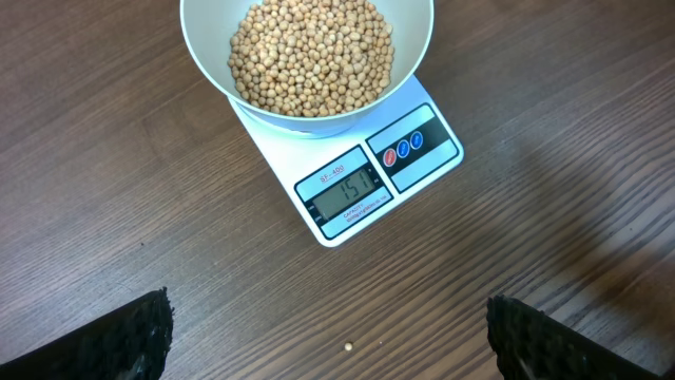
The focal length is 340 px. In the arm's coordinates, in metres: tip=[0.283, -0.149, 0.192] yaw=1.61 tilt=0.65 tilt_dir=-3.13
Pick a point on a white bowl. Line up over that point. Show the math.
White bowl: at (212, 17)
Spot straight below the gripper: (331, 275)
Gap right in the image ≈ -0.091 m
Gap up in the image ≈ 0.190 m
Image right, in the arm's axes = (cos(yaw), sin(yaw)) = (cos(1.61), sin(1.61)) = (-0.039, 0.999)
Image up, in the arm's axes = (-sin(yaw), cos(yaw)) = (-0.999, -0.039)
Move = gap right × image right + gap up × image up = -0.091 × (-0.039, 0.999) + 0.190 × (-0.999, -0.039) = (-0.186, -0.098) m
Target = tip + move = (0.283, -0.149) + (-0.186, -0.098) = (0.097, -0.247) m
Distance to move = √((-0.186)² + (-0.098)²) = 0.210 m
Lined up already (within 0.02 m)? 0.210 ≥ 0.02, so no
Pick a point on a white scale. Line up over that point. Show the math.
White scale: at (352, 173)
Spot straight below the gripper: (331, 275)
Gap right in the image ≈ 0.017 m
Gap up in the image ≈ 0.085 m
Image right, in the arm's axes = (cos(yaw), sin(yaw)) = (cos(1.61), sin(1.61)) = (-0.039, 0.999)
Image up, in the arm's axes = (-sin(yaw), cos(yaw)) = (-0.999, -0.039)
Move = gap right × image right + gap up × image up = 0.017 × (-0.039, 0.999) + 0.085 × (-0.999, -0.039) = (-0.086, 0.014) m
Target = tip + move = (0.283, -0.149) + (-0.086, 0.014) = (0.197, -0.135) m
Distance to move = √((-0.086)² + 0.014²) = 0.087 m
Lined up already (within 0.02 m)? 0.087 ≥ 0.02, so no
